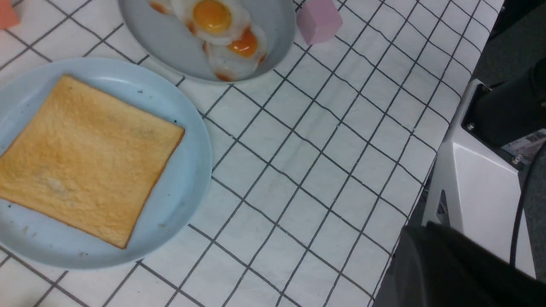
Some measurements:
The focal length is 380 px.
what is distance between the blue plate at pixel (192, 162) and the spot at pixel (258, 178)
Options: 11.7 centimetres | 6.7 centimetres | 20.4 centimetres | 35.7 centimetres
6.7 centimetres
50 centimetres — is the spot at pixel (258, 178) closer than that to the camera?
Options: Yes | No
Yes
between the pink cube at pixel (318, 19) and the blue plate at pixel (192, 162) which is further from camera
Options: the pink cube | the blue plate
the pink cube
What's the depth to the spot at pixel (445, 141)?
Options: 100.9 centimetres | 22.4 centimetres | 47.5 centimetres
47.5 centimetres
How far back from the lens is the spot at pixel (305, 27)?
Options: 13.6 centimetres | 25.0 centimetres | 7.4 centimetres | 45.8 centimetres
45.8 centimetres
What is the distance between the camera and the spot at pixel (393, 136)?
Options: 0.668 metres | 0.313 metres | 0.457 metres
0.457 metres
